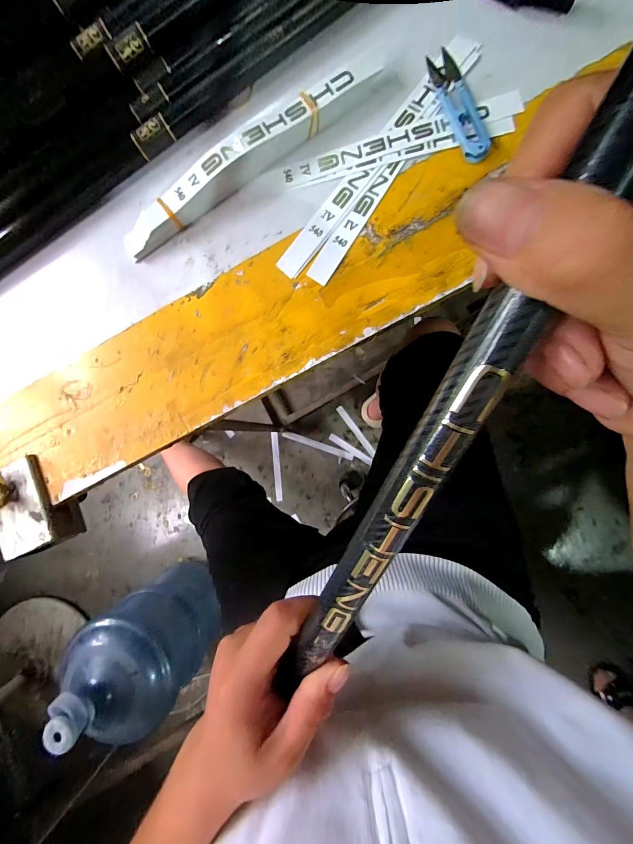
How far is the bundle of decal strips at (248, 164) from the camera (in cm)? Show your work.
Edges: (124, 244), (374, 64)
Real size ≈ 25.7 cm
Size in the image = √((374 - 124)² + (244 - 64)²) = 308 px
Focal length ≈ 330 px
Distance = focal length · real size / size in the image = 330 · 25.7 / 308 = 27.5 cm
